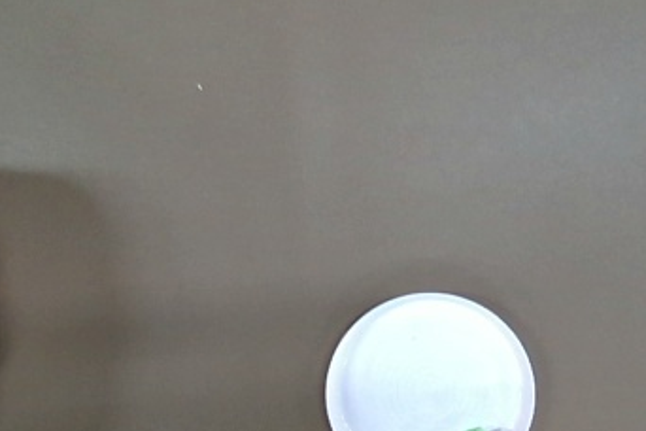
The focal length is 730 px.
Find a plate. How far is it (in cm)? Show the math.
Position in the image: (427, 369)
Edges: (325, 395), (533, 395)
Size in pixels = 533 − 325 = 208 px
Physical size ≈ 18.4 cm
Depth = focal length × physical size ÷ size in pixels = 730 × 18.4 ÷ 208 = 64.6 cm
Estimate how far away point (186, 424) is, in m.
0.673
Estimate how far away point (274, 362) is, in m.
0.663
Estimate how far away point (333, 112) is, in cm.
63.3
